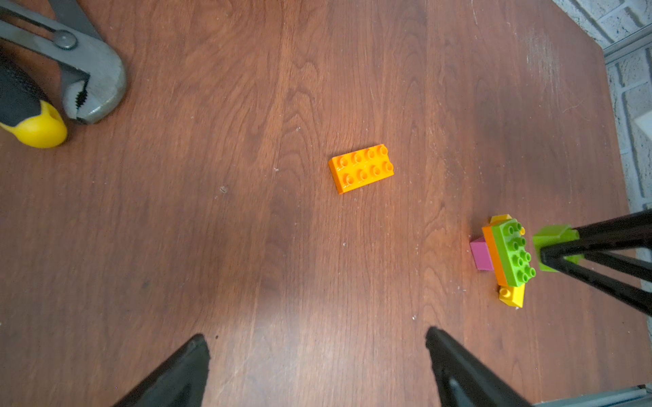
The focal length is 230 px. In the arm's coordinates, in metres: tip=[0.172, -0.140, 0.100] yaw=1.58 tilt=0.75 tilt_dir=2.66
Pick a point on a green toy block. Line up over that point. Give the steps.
Green toy block: at (508, 257)
Where the gripper would land: (271, 298)
Error right in the image ≈ 0.256 m
Error up in the image ≈ 0.029 m
Image right, in the arm's axes = (cos(yaw), sin(yaw)) = (cos(1.58), sin(1.58)) = (-0.009, 1.000)
Image up, in the arm's axes = (-sin(yaw), cos(yaw)) = (-1.000, -0.009)
Move = error right * image right + error up * image up = 0.256 * (-0.009, 1.000) + 0.029 * (-1.000, -0.009) = (-0.031, 0.256) m
New position = tip + move = (0.172, -0.140) + (-0.031, 0.256) = (0.141, 0.116) m
Length of the move = sqrt((-0.031)^2 + 0.256^2) = 0.258 m
Lined up to begin with (within 0.02 m)? 0.258 >= 0.02, so no
